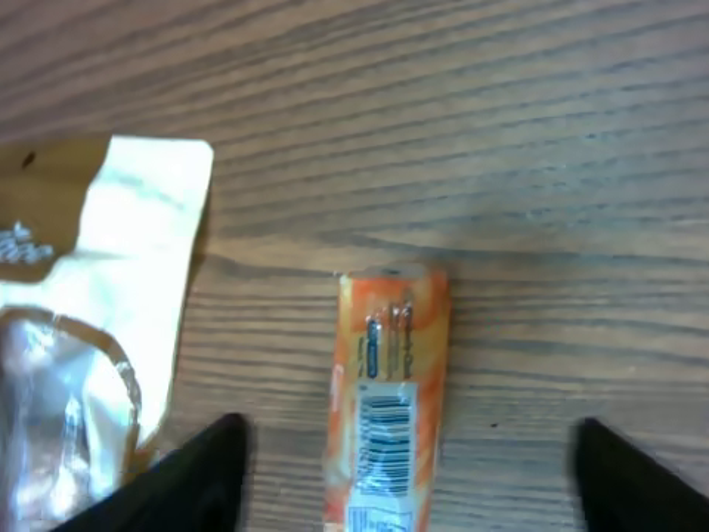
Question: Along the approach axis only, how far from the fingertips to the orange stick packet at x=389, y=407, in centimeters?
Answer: 2.1

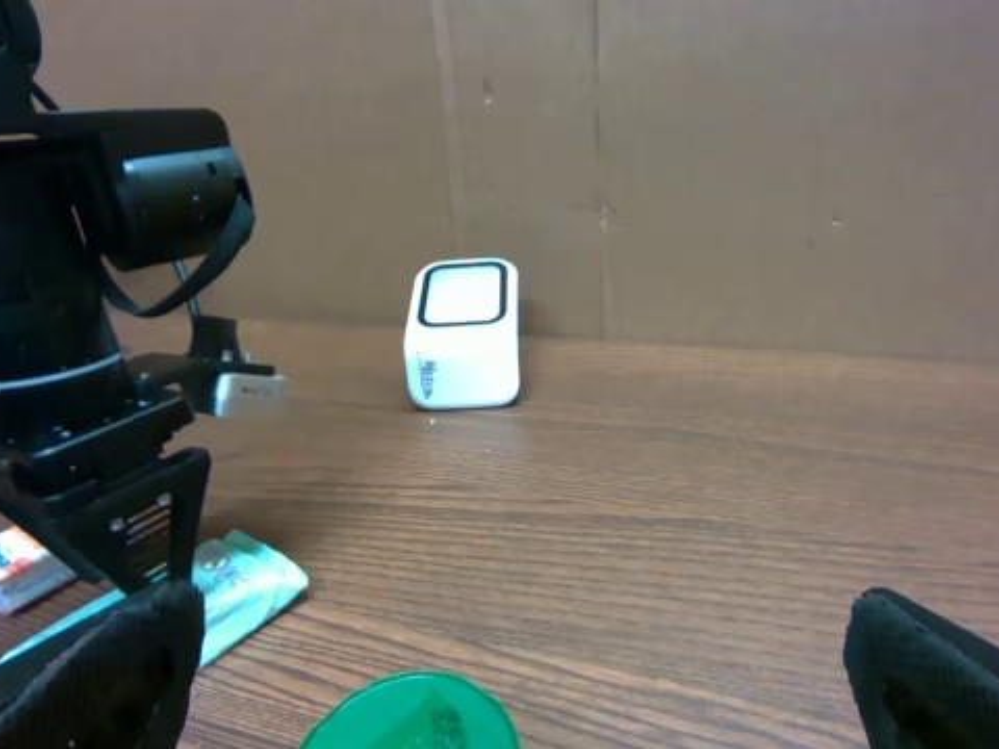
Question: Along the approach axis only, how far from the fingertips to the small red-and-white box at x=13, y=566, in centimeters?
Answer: 21.1

